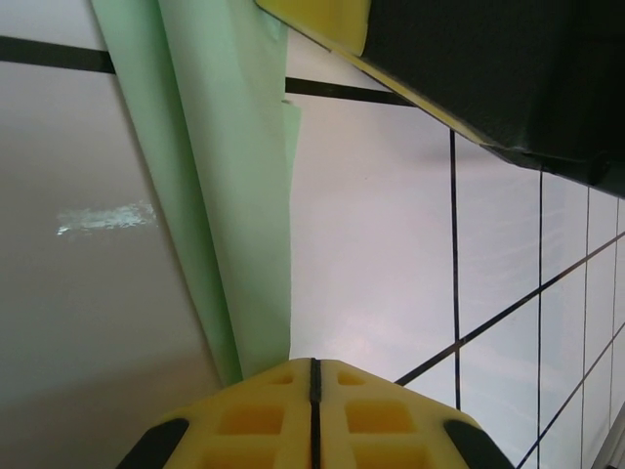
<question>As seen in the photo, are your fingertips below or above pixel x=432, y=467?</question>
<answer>above</answer>
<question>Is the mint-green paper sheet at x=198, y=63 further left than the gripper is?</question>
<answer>yes</answer>
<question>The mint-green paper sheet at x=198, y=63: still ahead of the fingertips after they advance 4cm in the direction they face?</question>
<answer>no</answer>
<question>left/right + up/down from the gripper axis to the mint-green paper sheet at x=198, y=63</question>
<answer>left 2.5cm, up 6.9cm</answer>
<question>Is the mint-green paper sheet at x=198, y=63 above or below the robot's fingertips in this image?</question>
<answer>above</answer>
